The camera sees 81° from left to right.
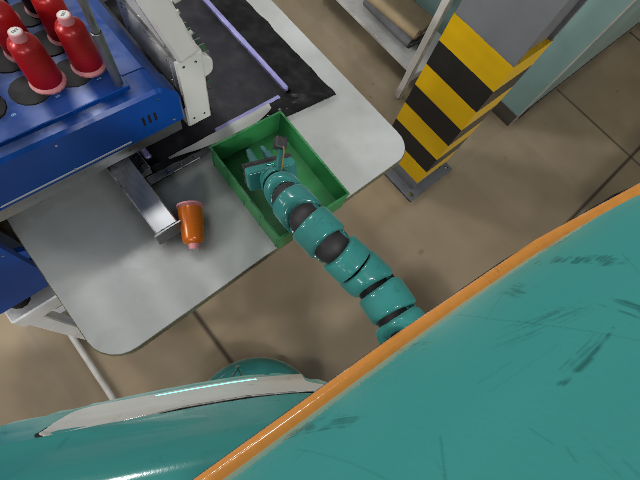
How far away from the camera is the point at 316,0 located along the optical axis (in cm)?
263.9

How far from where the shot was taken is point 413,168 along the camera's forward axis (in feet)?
6.77

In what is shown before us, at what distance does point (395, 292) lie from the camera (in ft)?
2.23

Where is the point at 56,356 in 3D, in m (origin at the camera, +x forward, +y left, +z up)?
(1.601, 1.123, -0.496)

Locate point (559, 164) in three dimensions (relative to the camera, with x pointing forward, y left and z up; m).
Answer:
(2.483, -1.583, 0.499)

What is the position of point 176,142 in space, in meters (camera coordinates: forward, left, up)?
(1.019, 0.389, 0.265)

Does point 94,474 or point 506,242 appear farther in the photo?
point 506,242

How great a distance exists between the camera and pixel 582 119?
2.67m

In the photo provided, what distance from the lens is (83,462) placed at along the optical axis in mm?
140

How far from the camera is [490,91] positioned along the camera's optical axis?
145.9cm

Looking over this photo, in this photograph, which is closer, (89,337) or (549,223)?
(89,337)

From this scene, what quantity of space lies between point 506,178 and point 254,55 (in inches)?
72.51

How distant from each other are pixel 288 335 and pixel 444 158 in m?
1.25

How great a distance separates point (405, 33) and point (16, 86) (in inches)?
84.87

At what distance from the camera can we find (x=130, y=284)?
87.7 centimetres

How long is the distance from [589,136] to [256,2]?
2.50m

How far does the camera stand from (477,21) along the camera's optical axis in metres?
1.35

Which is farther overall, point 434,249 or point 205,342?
point 434,249

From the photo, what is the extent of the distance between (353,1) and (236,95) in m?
1.76

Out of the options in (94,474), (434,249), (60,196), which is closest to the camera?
(94,474)

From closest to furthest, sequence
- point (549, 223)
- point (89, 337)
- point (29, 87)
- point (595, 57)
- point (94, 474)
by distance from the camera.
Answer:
point (94, 474), point (29, 87), point (89, 337), point (549, 223), point (595, 57)

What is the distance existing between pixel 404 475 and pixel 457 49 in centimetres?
170.9

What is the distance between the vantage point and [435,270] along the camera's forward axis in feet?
6.73
